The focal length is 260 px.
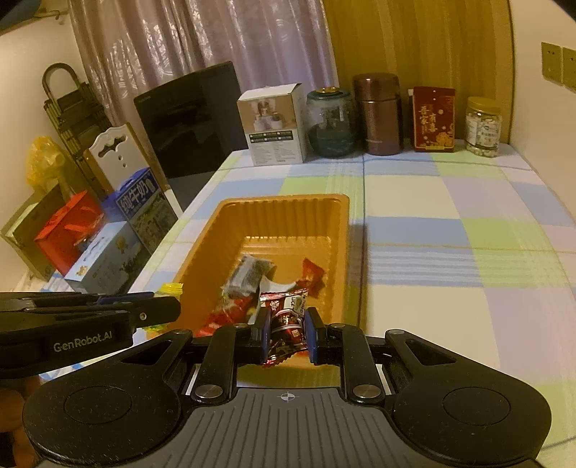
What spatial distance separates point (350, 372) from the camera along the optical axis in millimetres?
66

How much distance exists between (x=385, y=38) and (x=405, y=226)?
0.480m

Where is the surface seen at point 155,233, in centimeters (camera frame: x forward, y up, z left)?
(93.1, 6.0, 49.6)

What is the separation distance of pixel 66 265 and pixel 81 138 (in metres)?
1.261

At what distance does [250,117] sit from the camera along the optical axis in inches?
22.69

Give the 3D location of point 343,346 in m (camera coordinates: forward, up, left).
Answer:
(0.082, -0.031, -0.018)

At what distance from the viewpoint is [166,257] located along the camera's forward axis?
471 mm

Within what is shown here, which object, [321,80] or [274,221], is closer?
[274,221]

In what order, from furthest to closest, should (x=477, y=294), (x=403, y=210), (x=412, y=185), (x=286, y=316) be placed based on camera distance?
1. (x=412, y=185)
2. (x=403, y=210)
3. (x=477, y=294)
4. (x=286, y=316)

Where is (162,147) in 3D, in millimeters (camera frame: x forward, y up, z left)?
(903, 394, 479)

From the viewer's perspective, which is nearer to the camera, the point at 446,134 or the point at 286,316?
the point at 286,316

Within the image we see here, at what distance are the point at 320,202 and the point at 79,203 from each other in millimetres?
1106

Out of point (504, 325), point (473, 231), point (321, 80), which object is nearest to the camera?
point (504, 325)

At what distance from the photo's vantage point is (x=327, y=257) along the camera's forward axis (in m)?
0.394

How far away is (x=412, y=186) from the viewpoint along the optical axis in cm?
48.2

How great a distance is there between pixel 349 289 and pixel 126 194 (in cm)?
81.0

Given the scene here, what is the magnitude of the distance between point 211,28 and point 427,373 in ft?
5.837

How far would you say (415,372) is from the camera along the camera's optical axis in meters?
0.062

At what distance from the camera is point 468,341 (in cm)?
24.5

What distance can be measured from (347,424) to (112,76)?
2.295 meters

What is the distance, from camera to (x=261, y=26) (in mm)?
1106

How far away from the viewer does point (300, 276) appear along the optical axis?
37.8 centimetres

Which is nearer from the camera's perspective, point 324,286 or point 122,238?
point 324,286
